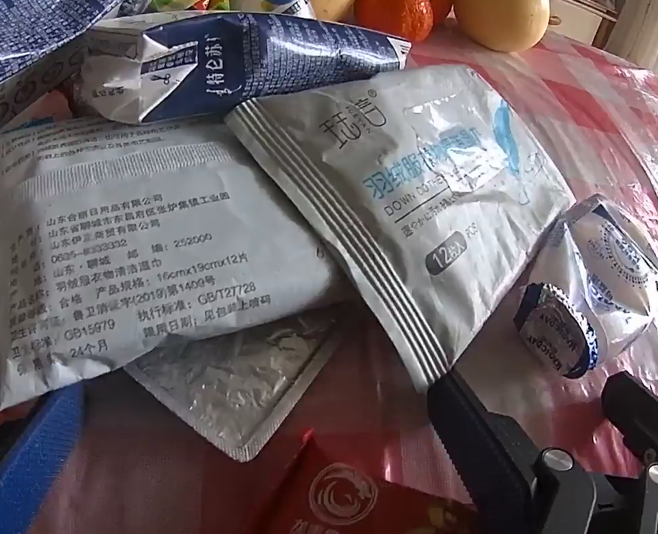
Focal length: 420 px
What is the Euclidean distance between the spot at column 543, row 394 and the spot at column 221, row 381? Measure in cm. Just the number.
Answer:
11.5
Which is the more distant of the spot at column 169, row 508 and the spot at column 561, row 145?
Answer:
spot at column 561, row 145
For the log: distance between the spot at column 43, row 30 and the spot at column 582, row 11? Measure in cm. Just the number.
Answer:
176.0
What's the camera depth reading for the spot at column 582, row 11? Measure in cm. Just the number.
Answer:
115.6
The spot at column 169, row 508 to the spot at column 561, row 145, how far? Measure in cm. Just the number.
Answer:
28.1
What is the distance between the camera and the spot at column 221, row 381? Measure in cm. Just the number.
Answer:
10.6
